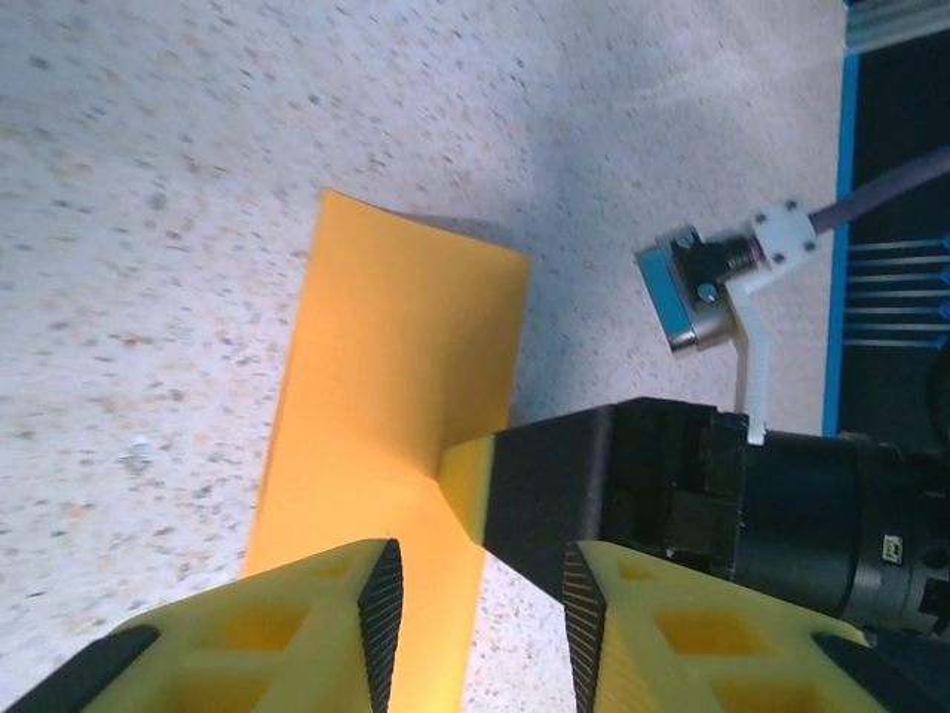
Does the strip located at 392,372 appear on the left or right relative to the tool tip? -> left
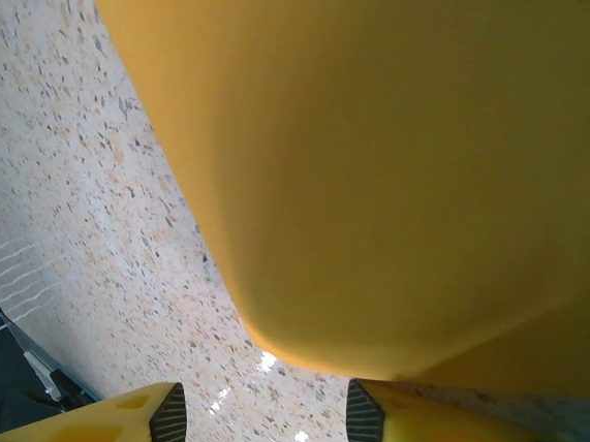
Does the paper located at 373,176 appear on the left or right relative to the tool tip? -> right
